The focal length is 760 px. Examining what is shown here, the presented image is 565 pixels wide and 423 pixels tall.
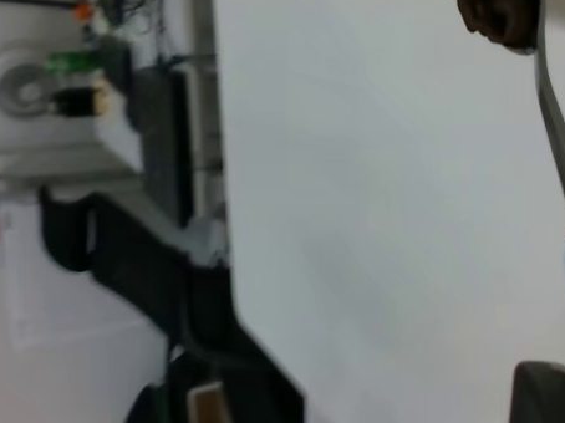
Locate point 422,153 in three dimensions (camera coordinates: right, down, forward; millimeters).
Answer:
(76, -31, 408)

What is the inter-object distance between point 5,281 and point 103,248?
0.622 m

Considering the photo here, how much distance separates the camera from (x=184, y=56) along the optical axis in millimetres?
1229

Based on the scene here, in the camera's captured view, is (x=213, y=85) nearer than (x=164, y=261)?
Yes

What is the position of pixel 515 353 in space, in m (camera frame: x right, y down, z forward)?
(0.108, 0.066, 0.353)

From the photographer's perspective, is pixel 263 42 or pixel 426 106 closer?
pixel 426 106

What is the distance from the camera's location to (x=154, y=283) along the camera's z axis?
222.3 cm

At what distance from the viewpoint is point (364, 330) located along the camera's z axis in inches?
20.13

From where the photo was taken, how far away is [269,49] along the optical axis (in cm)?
61.1

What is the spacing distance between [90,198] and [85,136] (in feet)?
1.917

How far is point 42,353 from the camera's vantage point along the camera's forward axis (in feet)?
9.476

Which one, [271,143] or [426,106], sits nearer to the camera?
[426,106]

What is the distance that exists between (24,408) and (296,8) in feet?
8.910

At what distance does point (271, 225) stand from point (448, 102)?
307 mm

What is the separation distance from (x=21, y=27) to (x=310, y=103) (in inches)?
96.68

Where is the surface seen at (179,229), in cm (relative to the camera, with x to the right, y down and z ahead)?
(-17.3, 3.1, 127.9)

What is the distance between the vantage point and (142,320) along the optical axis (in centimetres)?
296.3

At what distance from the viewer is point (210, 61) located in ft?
3.987

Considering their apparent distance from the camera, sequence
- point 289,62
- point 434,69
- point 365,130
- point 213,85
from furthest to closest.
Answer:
point 213,85, point 289,62, point 365,130, point 434,69

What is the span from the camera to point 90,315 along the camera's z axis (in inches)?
111.64

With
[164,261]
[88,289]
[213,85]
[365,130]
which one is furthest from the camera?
[88,289]

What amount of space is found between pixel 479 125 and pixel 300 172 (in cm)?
23.9

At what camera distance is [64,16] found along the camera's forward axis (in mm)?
2757
